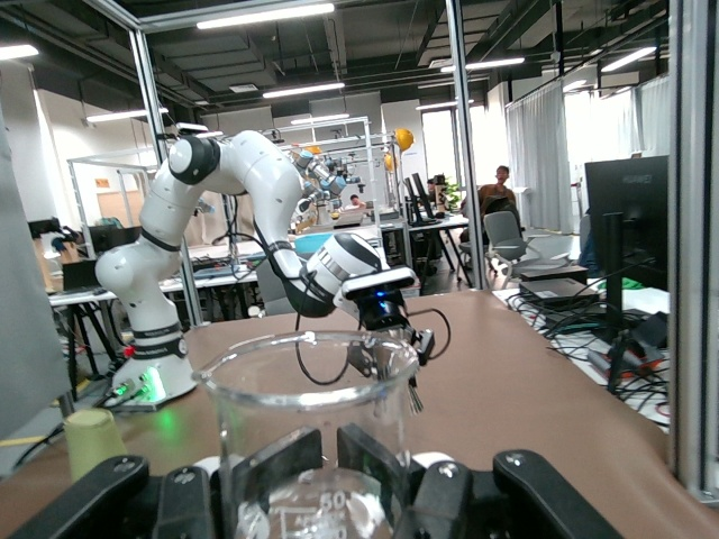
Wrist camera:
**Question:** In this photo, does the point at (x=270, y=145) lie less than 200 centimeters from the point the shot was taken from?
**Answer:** Yes

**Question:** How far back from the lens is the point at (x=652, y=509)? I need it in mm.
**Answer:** 565 millimeters

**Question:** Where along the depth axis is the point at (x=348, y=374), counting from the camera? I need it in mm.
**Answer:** 142 millimeters

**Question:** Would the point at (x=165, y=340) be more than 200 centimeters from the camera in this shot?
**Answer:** No

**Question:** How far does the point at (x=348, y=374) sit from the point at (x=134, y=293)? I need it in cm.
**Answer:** 100.6 centimeters

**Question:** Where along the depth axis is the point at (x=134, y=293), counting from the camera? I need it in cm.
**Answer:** 100.1 centimeters

